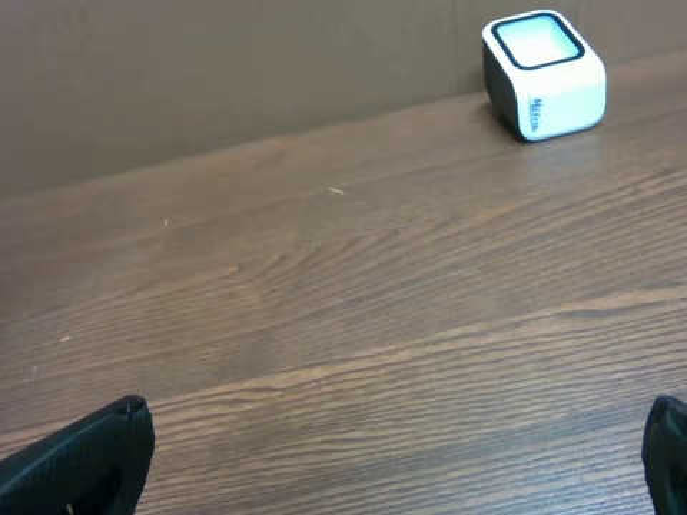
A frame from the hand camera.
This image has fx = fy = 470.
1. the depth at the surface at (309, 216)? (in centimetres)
~42.5 centimetres
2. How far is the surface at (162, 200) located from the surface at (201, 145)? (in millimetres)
~138 millimetres
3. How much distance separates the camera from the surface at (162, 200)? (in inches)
~20.5 inches
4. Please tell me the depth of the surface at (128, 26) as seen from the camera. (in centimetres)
~54.3 centimetres
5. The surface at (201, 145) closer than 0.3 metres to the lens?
No
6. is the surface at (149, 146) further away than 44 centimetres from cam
Yes
